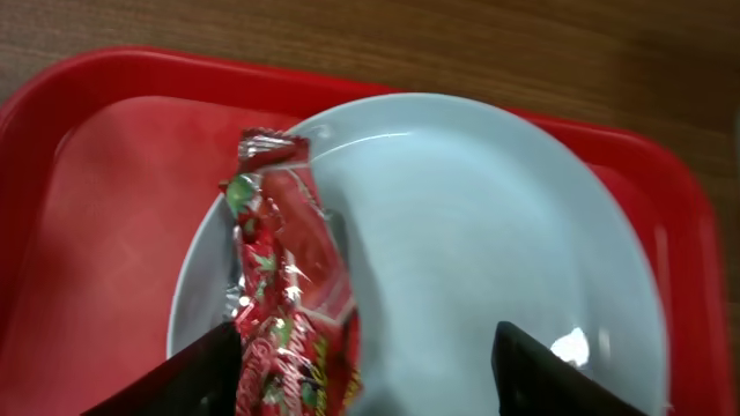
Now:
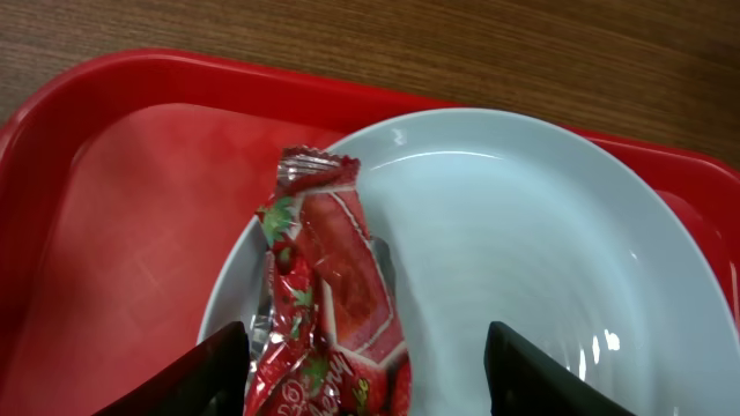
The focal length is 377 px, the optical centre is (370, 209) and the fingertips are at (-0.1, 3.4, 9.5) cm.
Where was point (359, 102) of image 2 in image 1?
[317, 90]
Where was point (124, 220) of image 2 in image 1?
[105, 201]
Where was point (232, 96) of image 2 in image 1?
[202, 88]
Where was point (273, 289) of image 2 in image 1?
[241, 258]
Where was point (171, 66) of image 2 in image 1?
[144, 62]
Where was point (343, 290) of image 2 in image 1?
[302, 256]
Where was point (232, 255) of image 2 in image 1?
[202, 229]
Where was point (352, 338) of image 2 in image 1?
[312, 299]
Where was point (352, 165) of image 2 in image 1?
[304, 144]
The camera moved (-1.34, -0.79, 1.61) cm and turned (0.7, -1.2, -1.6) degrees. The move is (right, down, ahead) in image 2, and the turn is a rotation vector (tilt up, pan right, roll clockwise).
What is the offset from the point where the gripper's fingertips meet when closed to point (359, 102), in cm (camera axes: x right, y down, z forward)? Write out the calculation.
In image 1: (317, 90)
Lens distortion: small
Corrected for the turn = (317, 90) rotated by (-0.7, 1.2, 1.6) degrees = (328, 94)
Disparity in x = 328 - 359 = -31 px
Pixels from centre = 328 - 370 = -42 px
Depth = (focal length · move right - pixels from centre · move ahead) / disparity = (377 · (-1.34) - (-42) · 1.61) / (-31) = (-505.18 - (-67.62)) / (-31) = -437.56 / (-31) = 14.1 cm
Right of the camera = (x - centre x) · depth / focal length = (359 - 370) · 14.1 / 377 = -0.4 cm
Down from the camera = (y - centre y) · depth / focal length = (102 - 209) · 14.1 / 377 = -4.0 cm
Offset = (right, down, depth) - fingertips = (-0.4, -4.0, 14.1) - (-0.1, 3.4, 9.5) = (-0.3, -7.4, 4.6) cm
Would closing now pinch that exact spot? no
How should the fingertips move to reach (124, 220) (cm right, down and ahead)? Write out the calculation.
In image 1: (105, 201)
Lens distortion: small
Corrected for the turn = (105, 201) rotated by (-0.7, 1.2, 1.6) degrees = (117, 199)
Disparity in y = 199 - 220 = -21 px
Pixels from centre = 199 - 209 = -10 px
Depth = (focal length · move down - pixels from centre · move ahead) / disparity = (377 · (-0.79) - (-10) · 1.61) / (-21) = (-297.83 - (-16.1)) / (-21) = -281.73 / (-21) = 13.4 cm
Right of the camera ≈ -8.9 cm
Down from the camera ≈ 0.4 cm
Offset = (right, down, depth) - fingertips = (-8.9, 0.4, 13.4) - (-0.1, 3.4, 9.5) = (-8.8, -3.0, 3.9) cm
Would closing now pinch that exact spot? no
